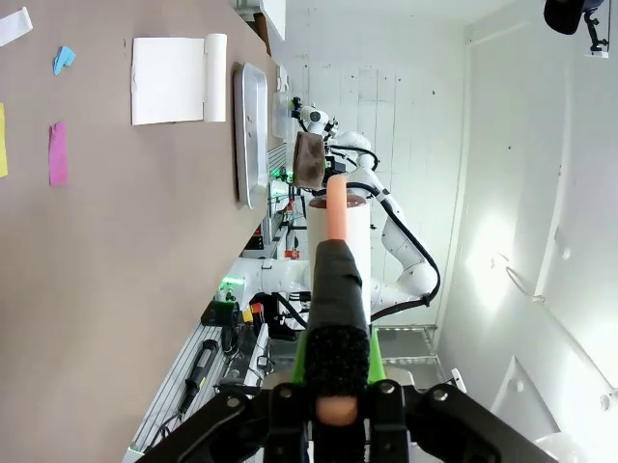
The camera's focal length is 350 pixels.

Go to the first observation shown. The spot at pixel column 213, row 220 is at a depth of 2ft.
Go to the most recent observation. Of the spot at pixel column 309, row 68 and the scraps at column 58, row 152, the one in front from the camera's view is the scraps at column 58, row 152.
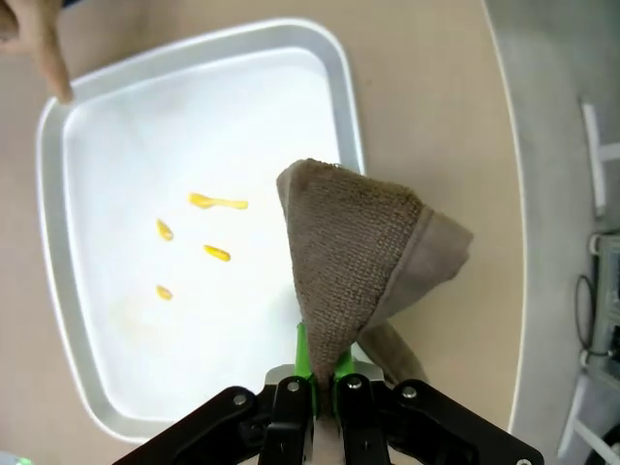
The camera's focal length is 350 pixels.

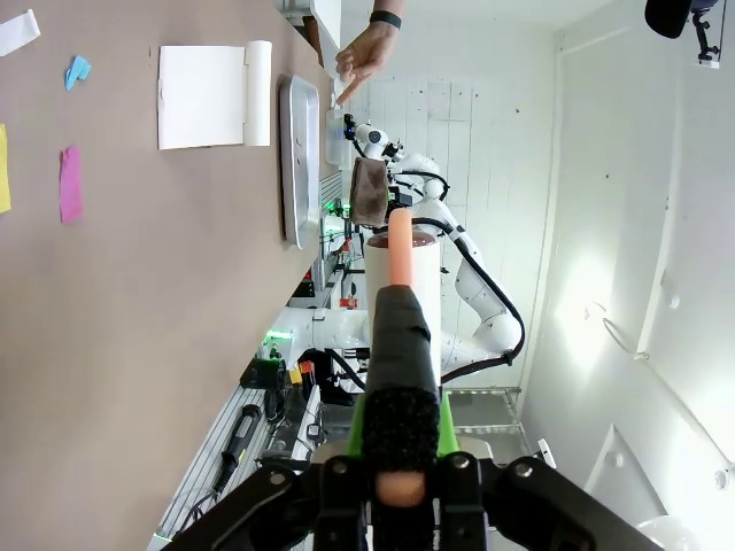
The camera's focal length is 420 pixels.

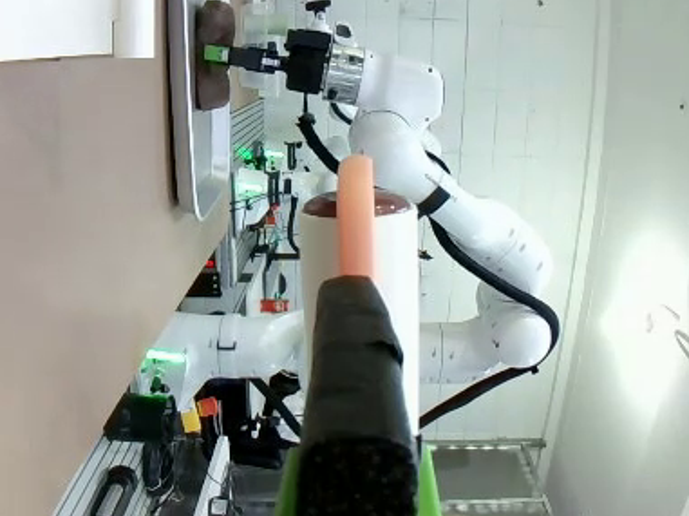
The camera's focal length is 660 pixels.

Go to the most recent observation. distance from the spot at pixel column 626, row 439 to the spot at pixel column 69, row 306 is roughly 11ft
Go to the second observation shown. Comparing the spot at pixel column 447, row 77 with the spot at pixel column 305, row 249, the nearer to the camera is the spot at pixel column 305, row 249.
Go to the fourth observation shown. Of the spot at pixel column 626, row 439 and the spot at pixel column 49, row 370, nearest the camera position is the spot at pixel column 49, row 370.
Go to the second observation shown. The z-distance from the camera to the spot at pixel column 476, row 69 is 1ft.
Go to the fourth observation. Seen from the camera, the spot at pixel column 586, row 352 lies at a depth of 13ft.
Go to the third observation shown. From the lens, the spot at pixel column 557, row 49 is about 11ft away.
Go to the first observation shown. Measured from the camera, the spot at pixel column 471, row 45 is 10ft away.
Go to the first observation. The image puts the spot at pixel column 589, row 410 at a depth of 5ft.
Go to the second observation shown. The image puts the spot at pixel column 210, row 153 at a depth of 1ft.
